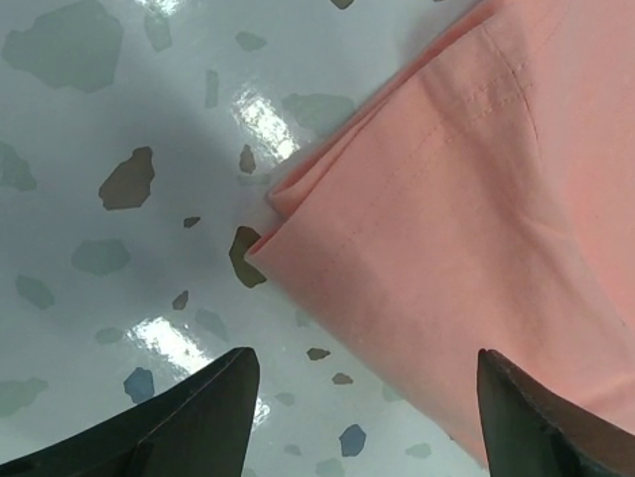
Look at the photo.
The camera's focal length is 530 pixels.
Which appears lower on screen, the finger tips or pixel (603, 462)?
pixel (603, 462)
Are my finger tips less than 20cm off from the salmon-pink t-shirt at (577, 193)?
yes
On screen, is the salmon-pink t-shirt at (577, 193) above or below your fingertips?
above
